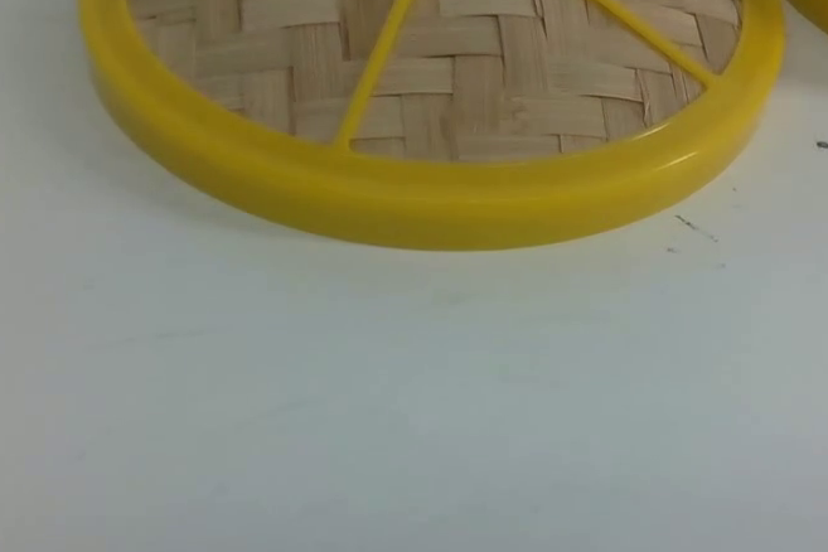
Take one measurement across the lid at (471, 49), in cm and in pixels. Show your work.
Actual size ≈ 20.9 cm
Edge pixels: (90, 49), (780, 49)
Apparent size = 780 − 90 = 690 px
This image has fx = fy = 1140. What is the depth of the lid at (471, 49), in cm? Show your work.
Distance from the camera = focal length × actual size ÷ apparent size = 1140 × 20.9 ÷ 690 = 34.5 cm
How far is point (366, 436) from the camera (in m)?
0.259
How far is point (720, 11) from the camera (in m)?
0.365
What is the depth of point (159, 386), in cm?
26.4
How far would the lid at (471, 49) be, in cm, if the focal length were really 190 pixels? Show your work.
Distance from the camera = focal length × actual size ÷ apparent size = 190 × 20.9 ÷ 690 = 5.8 cm
